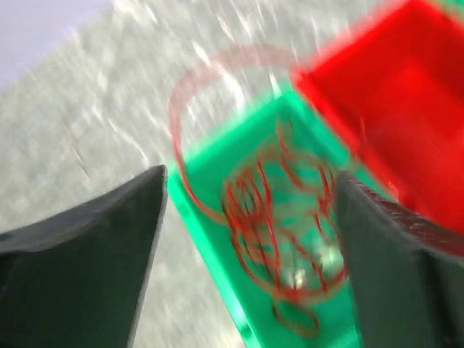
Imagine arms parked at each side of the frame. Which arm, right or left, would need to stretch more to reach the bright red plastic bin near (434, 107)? left
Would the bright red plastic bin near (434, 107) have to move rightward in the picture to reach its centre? no
